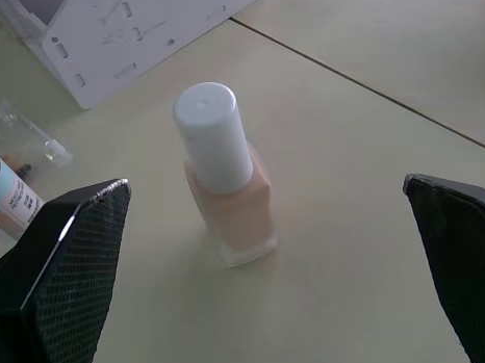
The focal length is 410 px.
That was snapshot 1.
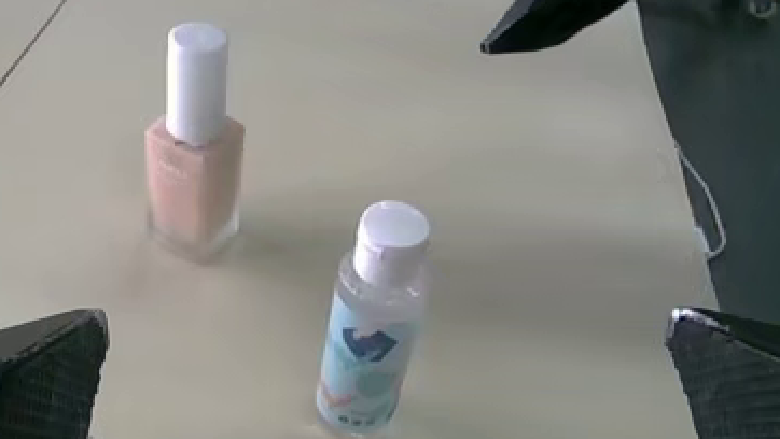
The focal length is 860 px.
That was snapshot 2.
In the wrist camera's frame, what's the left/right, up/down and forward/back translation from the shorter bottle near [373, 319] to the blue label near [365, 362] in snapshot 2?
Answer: left 0.2 centimetres, down 1.6 centimetres, forward 1.3 centimetres
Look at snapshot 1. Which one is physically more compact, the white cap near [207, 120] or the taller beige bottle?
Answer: the white cap
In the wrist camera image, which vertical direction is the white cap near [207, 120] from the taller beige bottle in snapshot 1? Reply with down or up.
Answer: up
